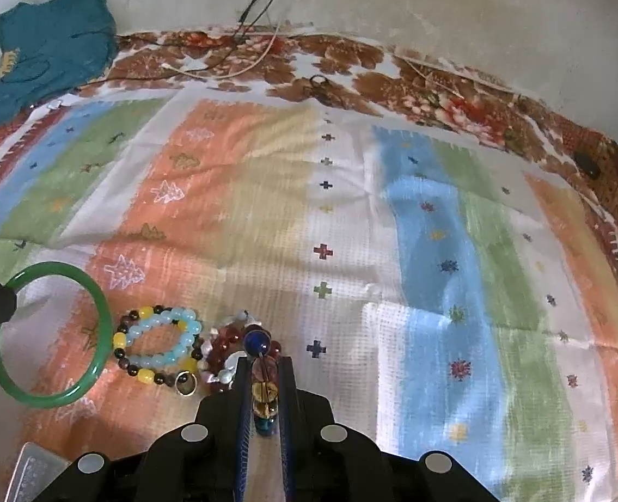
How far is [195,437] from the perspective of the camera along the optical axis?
0.219 feet

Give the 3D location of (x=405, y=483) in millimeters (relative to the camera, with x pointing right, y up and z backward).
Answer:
(23, -49, -57)

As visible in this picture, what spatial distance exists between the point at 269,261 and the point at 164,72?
0.61 m

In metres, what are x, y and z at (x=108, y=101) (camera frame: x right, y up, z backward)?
(-0.400, 0.326, -0.554)

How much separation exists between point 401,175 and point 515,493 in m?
0.43

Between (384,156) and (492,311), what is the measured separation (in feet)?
0.94

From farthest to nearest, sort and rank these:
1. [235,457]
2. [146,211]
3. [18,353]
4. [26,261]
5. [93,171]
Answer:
[93,171] → [146,211] → [26,261] → [18,353] → [235,457]

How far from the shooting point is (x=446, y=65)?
772mm

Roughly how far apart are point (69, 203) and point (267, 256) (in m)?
0.27

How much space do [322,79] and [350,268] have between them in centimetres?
52.2

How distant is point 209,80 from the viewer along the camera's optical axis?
631 mm

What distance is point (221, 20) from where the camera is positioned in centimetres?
77.9

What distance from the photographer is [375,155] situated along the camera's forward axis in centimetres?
50.2

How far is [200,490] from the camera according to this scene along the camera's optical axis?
0.184 feet

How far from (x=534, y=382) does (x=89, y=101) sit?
894mm

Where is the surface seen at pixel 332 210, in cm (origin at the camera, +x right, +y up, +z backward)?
(2.8, 4.7, -39.3)

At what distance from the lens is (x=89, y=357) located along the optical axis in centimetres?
23.2

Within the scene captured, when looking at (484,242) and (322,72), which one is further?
(322,72)

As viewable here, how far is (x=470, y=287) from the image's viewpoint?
0.34 m

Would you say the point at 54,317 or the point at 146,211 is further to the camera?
the point at 146,211

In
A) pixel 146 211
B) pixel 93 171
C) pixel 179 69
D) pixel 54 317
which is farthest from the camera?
pixel 179 69

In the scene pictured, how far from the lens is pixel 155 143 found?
0.45m

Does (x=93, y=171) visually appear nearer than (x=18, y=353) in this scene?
No
